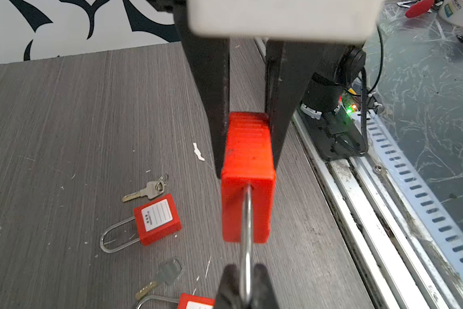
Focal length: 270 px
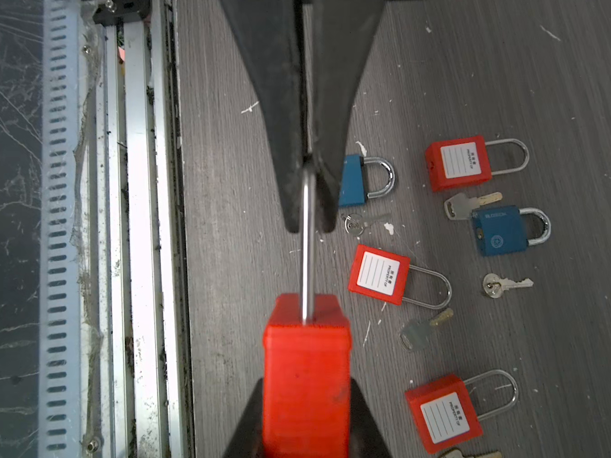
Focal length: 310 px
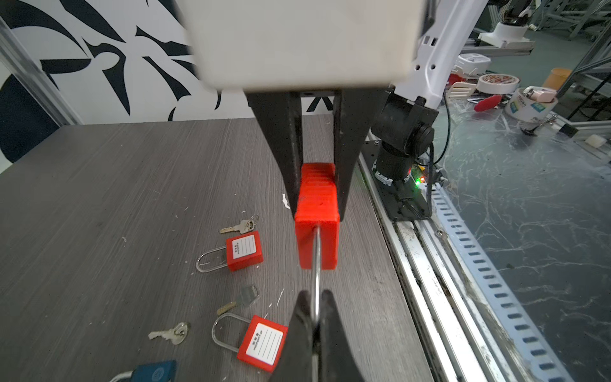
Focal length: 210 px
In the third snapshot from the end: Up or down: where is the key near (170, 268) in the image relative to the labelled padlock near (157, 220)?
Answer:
down
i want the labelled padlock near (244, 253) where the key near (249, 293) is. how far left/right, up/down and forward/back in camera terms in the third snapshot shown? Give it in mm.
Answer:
right by 11 millimeters, then down by 42 millimeters, then back by 17 millimeters
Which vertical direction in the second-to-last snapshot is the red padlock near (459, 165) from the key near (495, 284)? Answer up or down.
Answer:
up
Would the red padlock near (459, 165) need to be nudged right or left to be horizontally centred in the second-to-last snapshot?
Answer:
left
